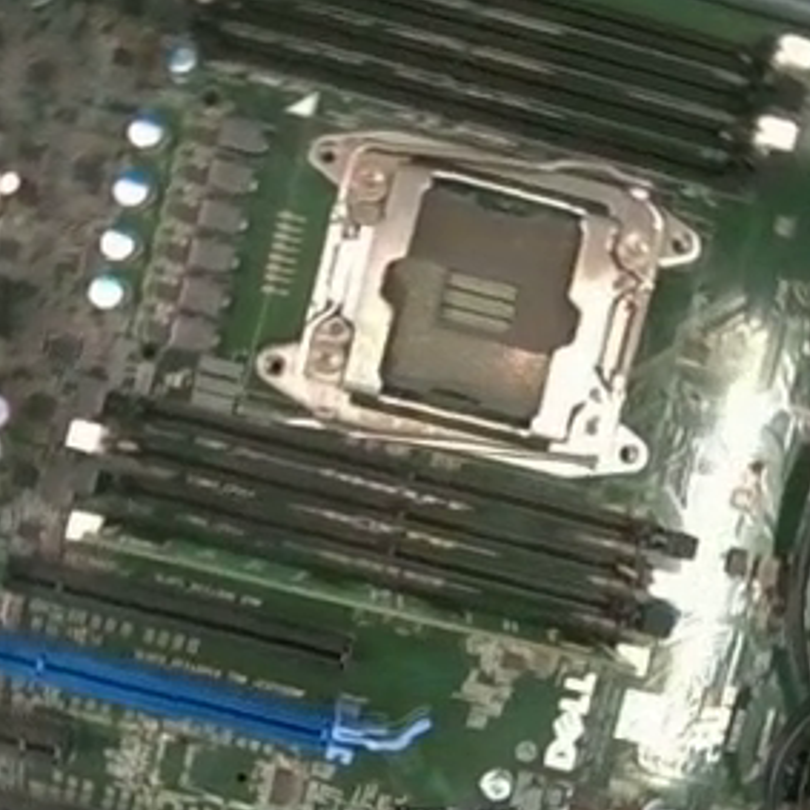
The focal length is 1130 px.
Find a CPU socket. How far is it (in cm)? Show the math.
Position in the image: (485, 281)
Edges: (322, 264), (640, 337)
Apparent size = sqrt((640 - 322)^2 + (337 - 264)^2) = 326 px
Real size ≈ 8.4 cm
Distance = focal length * real size / apparent size = 1130 * 8.4 / 326 = 29.1 cm
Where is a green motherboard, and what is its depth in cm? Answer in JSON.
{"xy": [124, 502], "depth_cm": 28.7}
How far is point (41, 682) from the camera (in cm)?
29.3
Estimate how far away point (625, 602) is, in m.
0.291
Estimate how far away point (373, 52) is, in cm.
29.0
